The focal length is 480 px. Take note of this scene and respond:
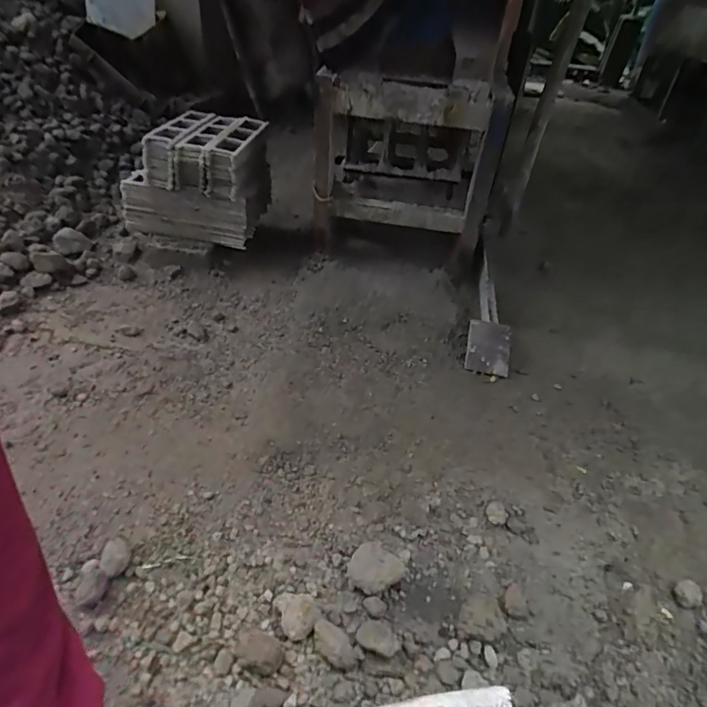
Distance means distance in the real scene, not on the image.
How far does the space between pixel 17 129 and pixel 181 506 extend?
1.758 m

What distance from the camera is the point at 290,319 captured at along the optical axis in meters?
1.409

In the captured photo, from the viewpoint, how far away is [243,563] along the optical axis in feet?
2.966

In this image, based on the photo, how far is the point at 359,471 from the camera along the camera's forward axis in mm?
1067

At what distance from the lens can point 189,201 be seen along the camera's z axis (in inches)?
60.97

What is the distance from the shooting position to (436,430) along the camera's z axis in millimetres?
1164

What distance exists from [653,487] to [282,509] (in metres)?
0.843

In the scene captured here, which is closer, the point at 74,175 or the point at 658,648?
the point at 658,648

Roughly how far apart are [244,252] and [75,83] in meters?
1.368

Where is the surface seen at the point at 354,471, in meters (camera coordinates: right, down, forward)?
(0.003, 0.261, 1.067)

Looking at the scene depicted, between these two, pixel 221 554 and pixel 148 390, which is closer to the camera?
pixel 221 554

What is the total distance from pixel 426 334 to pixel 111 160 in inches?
62.86

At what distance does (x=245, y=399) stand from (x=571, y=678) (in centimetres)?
85.1

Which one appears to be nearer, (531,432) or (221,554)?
(221,554)

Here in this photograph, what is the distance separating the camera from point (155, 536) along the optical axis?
944 mm

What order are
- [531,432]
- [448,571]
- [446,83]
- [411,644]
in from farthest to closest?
1. [446,83]
2. [531,432]
3. [448,571]
4. [411,644]

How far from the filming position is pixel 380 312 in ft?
4.808

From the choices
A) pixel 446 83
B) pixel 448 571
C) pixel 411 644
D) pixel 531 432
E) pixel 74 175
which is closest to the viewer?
pixel 411 644

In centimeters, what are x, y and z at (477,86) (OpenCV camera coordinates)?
(35.5, -76.0, 137.5)

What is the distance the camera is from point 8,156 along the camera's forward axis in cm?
175.6

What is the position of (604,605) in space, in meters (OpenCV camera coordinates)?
(0.452, 0.455, 0.870)

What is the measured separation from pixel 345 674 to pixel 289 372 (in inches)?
26.81

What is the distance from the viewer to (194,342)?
4.427 feet
